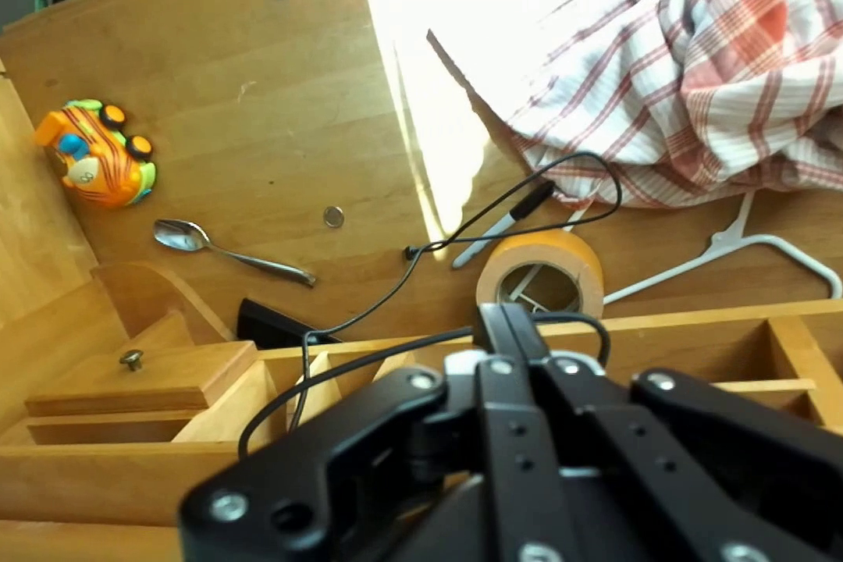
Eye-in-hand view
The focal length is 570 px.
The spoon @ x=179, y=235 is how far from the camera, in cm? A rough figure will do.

~69 cm

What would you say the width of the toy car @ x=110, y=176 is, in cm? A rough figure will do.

~9 cm

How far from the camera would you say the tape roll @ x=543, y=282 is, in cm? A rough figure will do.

~59 cm

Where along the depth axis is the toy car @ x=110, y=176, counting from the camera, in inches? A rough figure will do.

~25 in

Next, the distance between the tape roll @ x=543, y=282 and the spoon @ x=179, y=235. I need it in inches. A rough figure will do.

~17 in

